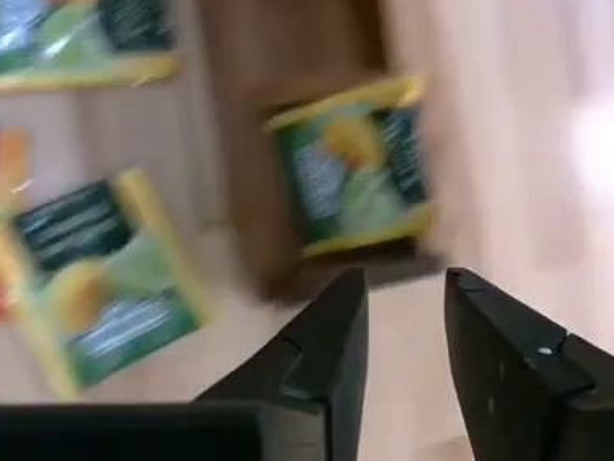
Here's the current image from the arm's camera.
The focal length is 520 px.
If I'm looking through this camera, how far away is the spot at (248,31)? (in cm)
Looks like 24.7 cm.
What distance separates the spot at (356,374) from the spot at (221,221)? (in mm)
About 170 mm.
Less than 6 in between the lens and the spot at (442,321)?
No
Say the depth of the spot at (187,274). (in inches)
It's 9.5 in away.
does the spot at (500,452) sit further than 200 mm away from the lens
No
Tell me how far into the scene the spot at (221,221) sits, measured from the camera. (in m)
0.246 m, roughly.
